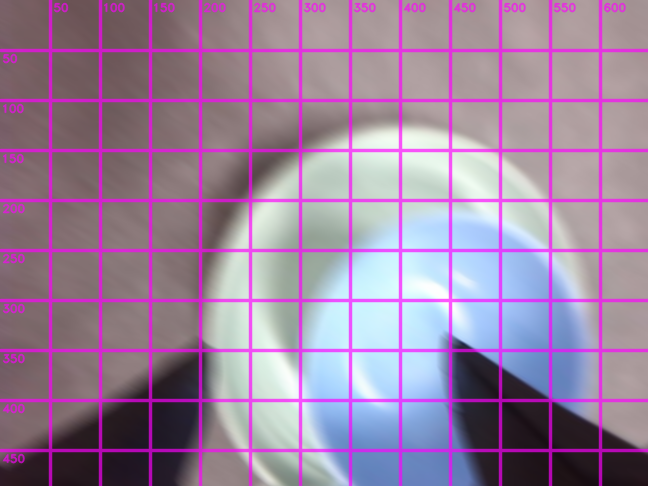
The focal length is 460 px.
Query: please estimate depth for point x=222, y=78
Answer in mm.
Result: About 238 mm.
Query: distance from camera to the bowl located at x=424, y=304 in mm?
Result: About 254 mm.
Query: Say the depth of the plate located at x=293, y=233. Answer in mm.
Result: About 237 mm.
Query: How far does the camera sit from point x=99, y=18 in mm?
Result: About 225 mm.
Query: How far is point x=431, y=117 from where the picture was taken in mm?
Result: About 263 mm.
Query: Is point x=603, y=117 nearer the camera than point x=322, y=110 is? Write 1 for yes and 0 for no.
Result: 0
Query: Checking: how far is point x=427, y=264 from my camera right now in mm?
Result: About 254 mm.
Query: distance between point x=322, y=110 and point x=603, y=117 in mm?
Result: About 179 mm.
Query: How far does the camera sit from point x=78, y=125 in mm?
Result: About 223 mm.
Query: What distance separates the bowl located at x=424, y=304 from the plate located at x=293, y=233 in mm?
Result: About 83 mm.
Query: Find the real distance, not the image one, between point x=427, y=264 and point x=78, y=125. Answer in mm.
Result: About 191 mm.
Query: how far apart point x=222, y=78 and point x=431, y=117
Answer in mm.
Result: About 117 mm.
